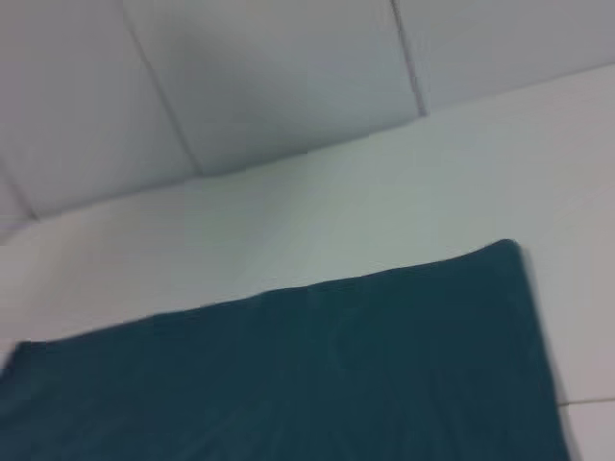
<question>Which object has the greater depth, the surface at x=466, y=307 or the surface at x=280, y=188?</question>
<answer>the surface at x=280, y=188</answer>
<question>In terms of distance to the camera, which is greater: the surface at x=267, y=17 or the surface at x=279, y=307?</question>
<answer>the surface at x=267, y=17</answer>
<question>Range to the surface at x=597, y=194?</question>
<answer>20.0 inches</answer>
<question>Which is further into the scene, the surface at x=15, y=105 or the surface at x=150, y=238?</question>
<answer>the surface at x=15, y=105</answer>
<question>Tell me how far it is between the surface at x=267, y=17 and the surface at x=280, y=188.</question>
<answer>9.4 inches</answer>
